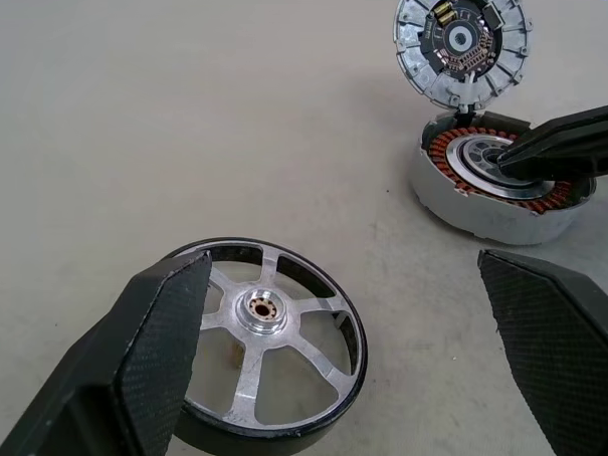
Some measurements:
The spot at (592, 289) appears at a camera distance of 6.8 cm.
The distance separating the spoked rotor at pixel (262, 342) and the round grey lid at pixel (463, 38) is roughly 16.6 cm.
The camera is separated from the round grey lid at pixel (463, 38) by 18.2 cm.
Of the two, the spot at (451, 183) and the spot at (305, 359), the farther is the spot at (451, 183).
